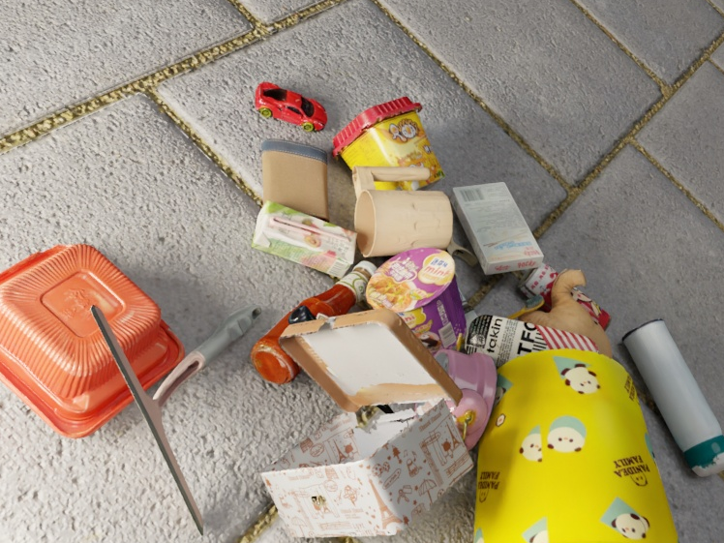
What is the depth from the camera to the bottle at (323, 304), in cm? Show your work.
Opposite edges: (260, 375), (373, 263)
Physical size across the view ~ 18.5 cm
Apparent size = sqrt((373 - 260)**2 + (375 - 263)**2) = 159 px
Focal length ~ 890 px
Depth = focal length * physical size / apparent size = 890 * 18.5 / 159 = 103.6 cm
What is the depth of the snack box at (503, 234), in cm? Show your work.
Opposite edges: (475, 184), (516, 271)
Physical size across the view ~ 13.6 cm
Apparent size = sqrt((516 - 475)**2 + (271 - 184)**2) = 96 px
Depth = focal length * physical size / apparent size = 890 * 13.6 / 96 = 126.1 cm
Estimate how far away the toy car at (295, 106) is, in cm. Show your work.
Opposite edges: (254, 94), (327, 122)
Physical size across the view ~ 10.7 cm
Apparent size = sqrt((327 - 254)**2 + (122 - 94)**2) = 78 px
Depth = focal length * physical size / apparent size = 890 * 10.7 / 78 = 122.1 cm
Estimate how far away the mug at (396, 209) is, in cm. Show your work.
Opposite edges: (353, 214), (453, 214)
Physical size across the view ~ 12.6 cm
Apparent size = 453 - 353 = 100 px
Depth = focal length * physical size / apparent size = 890 * 12.6 / 100 = 112.1 cm
